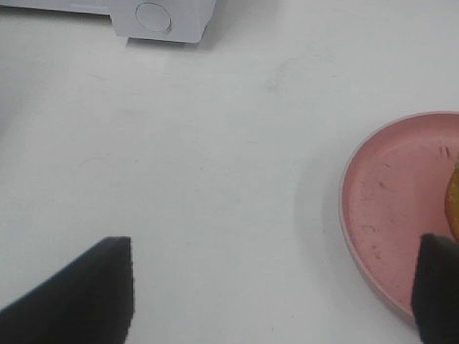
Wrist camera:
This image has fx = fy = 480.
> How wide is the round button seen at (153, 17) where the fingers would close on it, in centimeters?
3.5
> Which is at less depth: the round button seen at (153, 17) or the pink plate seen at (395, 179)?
pink plate
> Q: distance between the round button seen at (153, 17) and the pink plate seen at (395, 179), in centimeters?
29.4
